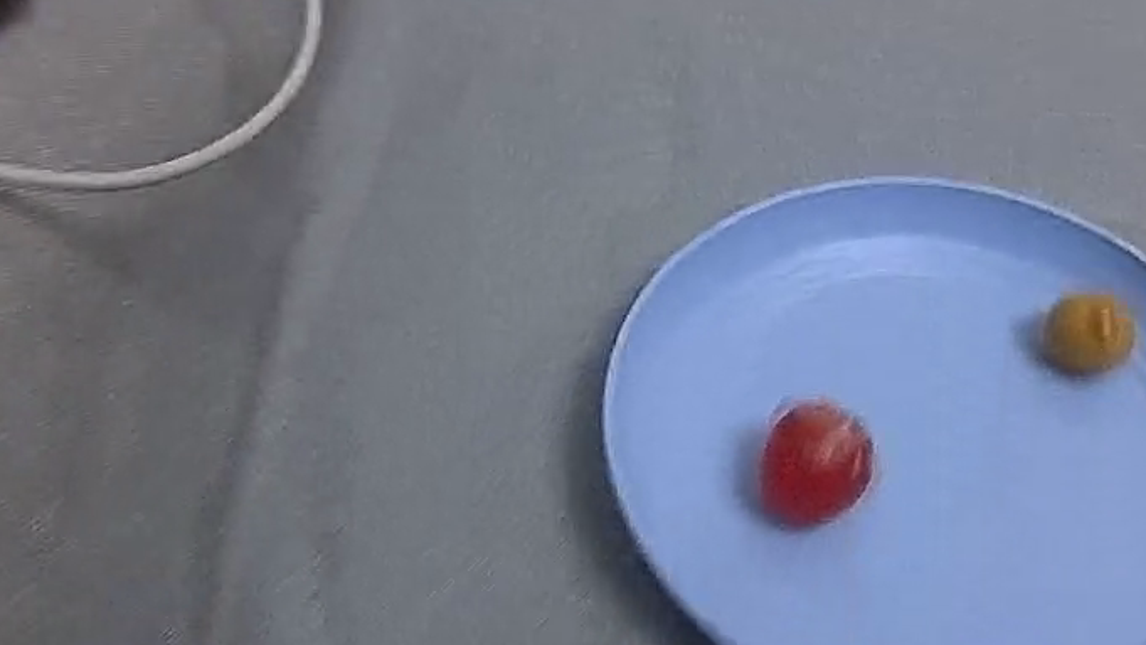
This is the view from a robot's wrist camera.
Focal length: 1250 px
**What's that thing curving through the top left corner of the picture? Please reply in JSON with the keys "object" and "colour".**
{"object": "cable", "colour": "white"}

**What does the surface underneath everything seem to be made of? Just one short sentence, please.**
It looks like grey fabric, with some soft creases in it.

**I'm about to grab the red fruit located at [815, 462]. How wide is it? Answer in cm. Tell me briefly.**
Probably around 3.2cm.

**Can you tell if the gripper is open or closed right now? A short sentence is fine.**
No, the gripper's fingers can't be made out in this view, so I can't tell.

